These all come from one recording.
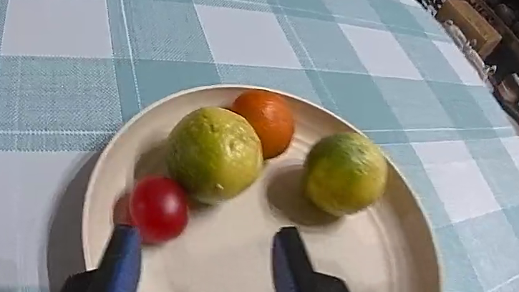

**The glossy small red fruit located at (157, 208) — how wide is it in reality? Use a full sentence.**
For the glossy small red fruit located at (157, 208), the width is 2.7 cm.

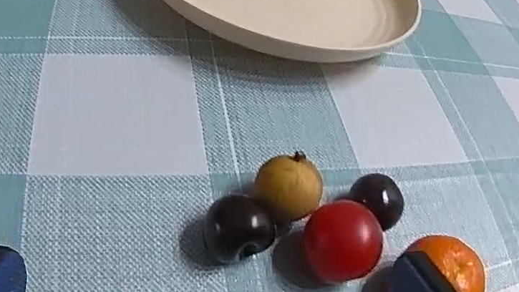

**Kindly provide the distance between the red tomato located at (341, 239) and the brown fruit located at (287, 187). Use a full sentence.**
A string stretched from the red tomato located at (341, 239) to the brown fruit located at (287, 187) would measure 2.8 cm.

